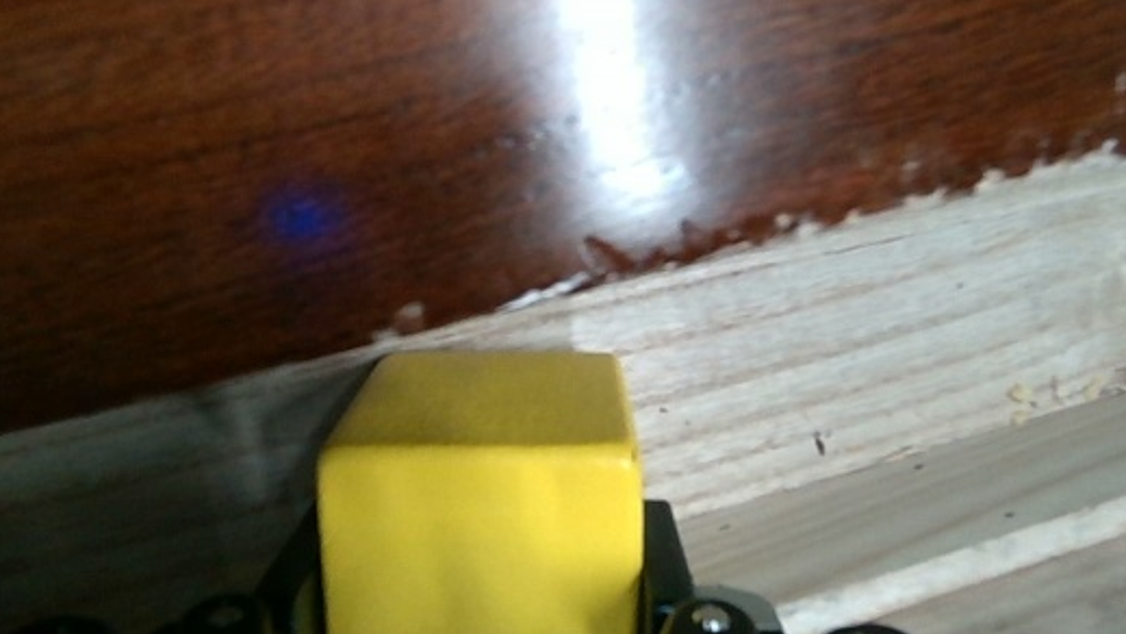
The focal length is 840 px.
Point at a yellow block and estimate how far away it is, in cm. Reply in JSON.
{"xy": [476, 476], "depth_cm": 13.0}
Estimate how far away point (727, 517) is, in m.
0.193
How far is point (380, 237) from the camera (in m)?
0.087
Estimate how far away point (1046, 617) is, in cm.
15.9
